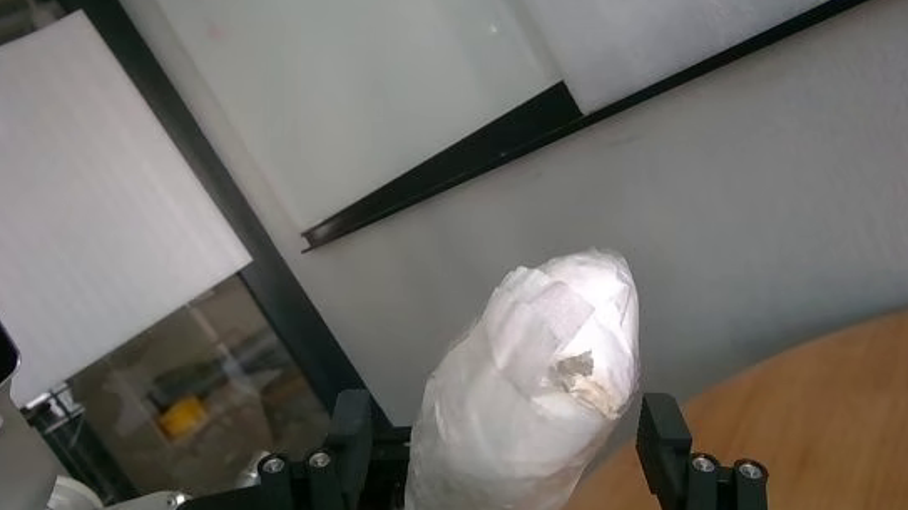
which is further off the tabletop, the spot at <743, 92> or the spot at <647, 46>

The one that's higher is the spot at <647, 46>.

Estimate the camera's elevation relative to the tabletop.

The camera is 30.2 centimetres above the tabletop.

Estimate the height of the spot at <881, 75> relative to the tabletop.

Relative to the tabletop, the height of the spot at <881, 75> is 18.4 centimetres.

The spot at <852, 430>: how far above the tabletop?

Measured up from the tabletop, the spot at <852, 430> is at 0.0 centimetres.

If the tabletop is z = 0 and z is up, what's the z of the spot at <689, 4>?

The spot at <689, 4> is 29.8 centimetres above the tabletop.

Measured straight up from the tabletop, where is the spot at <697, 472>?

Measured up from the tabletop, the spot at <697, 472> is at 21.4 centimetres.

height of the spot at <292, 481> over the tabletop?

Relative to the tabletop, the height of the spot at <292, 481> is 25.9 centimetres.

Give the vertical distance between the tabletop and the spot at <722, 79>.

The spot at <722, 79> is 22.7 centimetres above the tabletop.

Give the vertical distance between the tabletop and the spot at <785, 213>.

The spot at <785, 213> is 9.0 centimetres above the tabletop.

